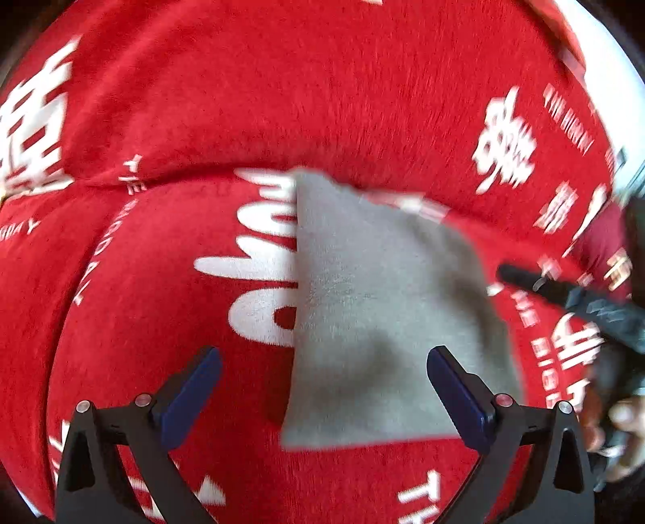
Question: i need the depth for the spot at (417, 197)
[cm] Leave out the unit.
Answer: 40.1

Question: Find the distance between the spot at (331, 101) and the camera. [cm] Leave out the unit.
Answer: 24.6

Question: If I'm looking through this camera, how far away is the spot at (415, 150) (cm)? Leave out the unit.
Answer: 30.0

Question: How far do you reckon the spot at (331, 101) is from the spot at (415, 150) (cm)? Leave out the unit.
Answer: 13.5

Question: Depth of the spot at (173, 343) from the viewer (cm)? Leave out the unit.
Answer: 17.6

